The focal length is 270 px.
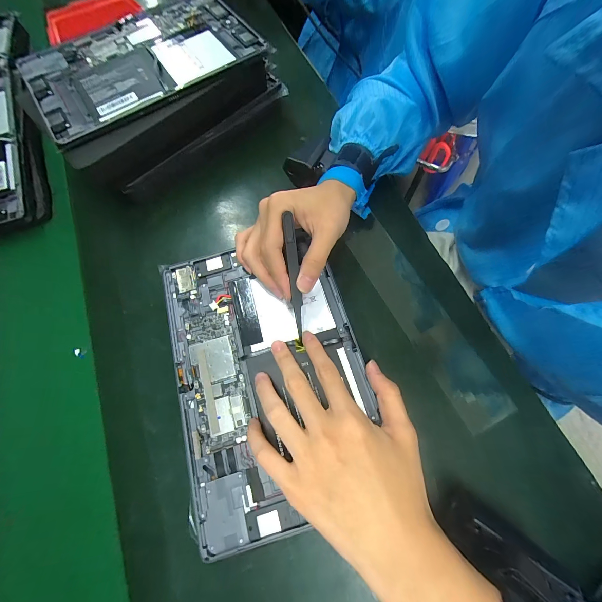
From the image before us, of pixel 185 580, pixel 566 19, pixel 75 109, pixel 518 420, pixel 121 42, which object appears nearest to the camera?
pixel 566 19

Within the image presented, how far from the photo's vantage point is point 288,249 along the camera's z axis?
0.233 metres

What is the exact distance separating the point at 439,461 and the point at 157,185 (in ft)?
1.402

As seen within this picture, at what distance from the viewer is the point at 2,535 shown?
0.884ft

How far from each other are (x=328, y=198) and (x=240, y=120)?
0.207 m

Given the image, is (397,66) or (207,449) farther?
(397,66)

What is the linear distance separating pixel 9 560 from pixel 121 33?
0.604 meters

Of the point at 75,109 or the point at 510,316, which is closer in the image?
the point at 510,316

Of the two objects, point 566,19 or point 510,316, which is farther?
point 510,316

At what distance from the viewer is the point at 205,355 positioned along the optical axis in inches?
10.01

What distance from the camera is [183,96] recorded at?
0.987 feet

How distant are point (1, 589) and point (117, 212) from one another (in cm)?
38.7

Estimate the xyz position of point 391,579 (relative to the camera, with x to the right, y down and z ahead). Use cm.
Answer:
(5.2, 16.1, 15.6)

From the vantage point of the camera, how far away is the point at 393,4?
471 millimetres

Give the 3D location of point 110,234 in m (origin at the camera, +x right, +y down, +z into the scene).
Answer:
(-0.234, -0.082, 0.332)

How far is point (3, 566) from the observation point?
10.16 inches

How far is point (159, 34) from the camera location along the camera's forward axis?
0.351 m

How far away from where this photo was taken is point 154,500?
0.801 feet

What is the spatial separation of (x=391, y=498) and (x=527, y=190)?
0.265 m

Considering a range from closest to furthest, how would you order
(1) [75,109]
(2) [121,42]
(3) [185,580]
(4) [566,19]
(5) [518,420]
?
(4) [566,19] → (3) [185,580] → (5) [518,420] → (1) [75,109] → (2) [121,42]

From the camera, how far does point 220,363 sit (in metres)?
0.251

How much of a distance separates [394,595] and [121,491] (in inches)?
9.27

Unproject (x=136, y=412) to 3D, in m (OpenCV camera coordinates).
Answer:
(-0.164, 0.112, 0.271)
